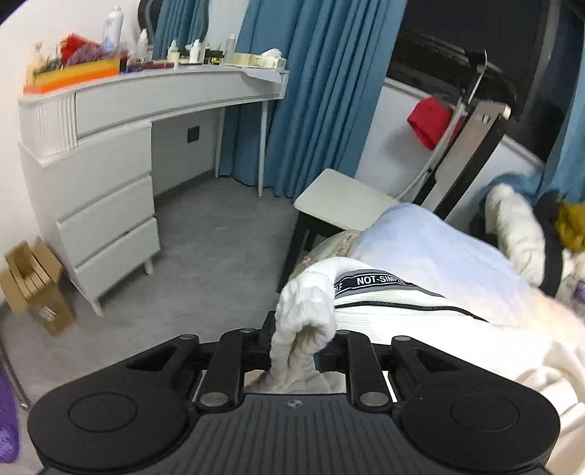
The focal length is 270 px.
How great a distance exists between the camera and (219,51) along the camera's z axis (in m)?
1.006

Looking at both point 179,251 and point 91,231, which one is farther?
point 179,251

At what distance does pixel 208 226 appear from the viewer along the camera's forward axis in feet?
4.717

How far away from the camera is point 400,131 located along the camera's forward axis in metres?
1.342

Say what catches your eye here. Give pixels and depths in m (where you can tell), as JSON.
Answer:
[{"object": "white garment", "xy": [395, 311]}, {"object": "white dresser", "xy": [106, 175], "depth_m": 0.662}, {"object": "bed", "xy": [431, 249]}, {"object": "small table", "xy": [340, 201], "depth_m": 0.968}, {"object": "cardboard box", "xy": [33, 281]}]

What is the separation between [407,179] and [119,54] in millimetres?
1524

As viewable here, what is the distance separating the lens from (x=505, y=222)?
84.4 cm

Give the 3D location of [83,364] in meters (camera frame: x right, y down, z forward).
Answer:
(-0.778, 0.392, 0.725)

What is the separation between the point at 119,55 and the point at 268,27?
1056mm

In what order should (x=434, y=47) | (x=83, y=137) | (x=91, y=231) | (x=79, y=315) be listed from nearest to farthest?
(x=83, y=137) → (x=91, y=231) → (x=79, y=315) → (x=434, y=47)

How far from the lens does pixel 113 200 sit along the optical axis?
0.730 m

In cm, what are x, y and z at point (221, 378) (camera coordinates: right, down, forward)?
(-2.0, 3.3, 6.9)

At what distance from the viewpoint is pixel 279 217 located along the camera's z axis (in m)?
1.631

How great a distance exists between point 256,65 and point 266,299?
46.72 inches

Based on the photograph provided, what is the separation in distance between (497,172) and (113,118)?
1.724 m

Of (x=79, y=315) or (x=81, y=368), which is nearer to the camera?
(x=81, y=368)

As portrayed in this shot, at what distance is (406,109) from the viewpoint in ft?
4.140

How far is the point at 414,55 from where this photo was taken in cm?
114.1
